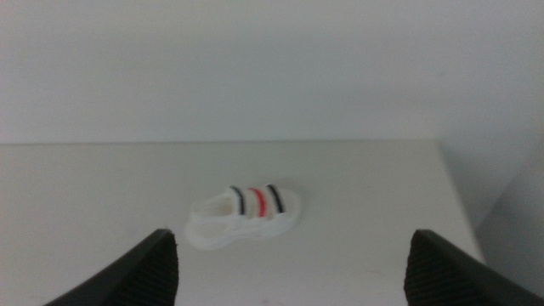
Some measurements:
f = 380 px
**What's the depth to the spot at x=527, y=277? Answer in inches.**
24.4 inches

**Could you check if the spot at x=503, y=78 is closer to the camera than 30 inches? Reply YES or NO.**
YES

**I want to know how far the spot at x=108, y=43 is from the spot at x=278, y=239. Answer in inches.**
11.6 inches

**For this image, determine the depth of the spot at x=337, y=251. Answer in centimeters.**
43.5 centimeters

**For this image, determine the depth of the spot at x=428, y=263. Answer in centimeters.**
10.4 centimeters

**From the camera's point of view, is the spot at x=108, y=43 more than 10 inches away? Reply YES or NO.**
YES

